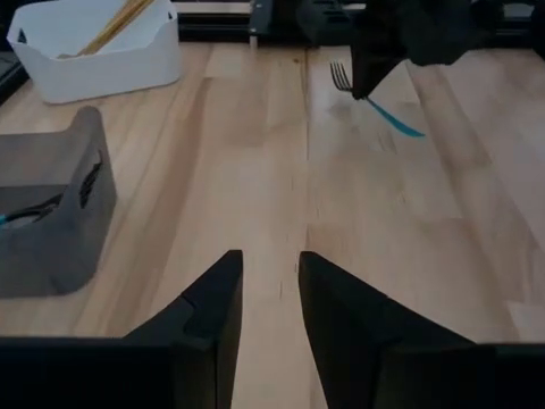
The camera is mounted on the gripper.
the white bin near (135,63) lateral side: left
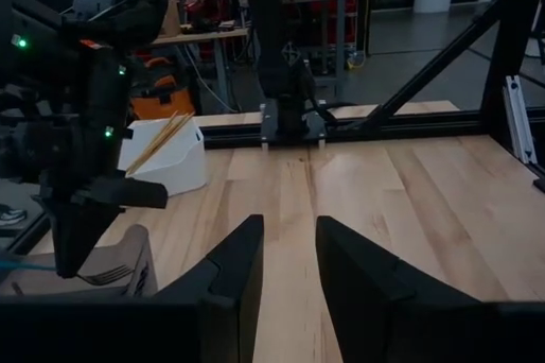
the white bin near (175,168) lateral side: left
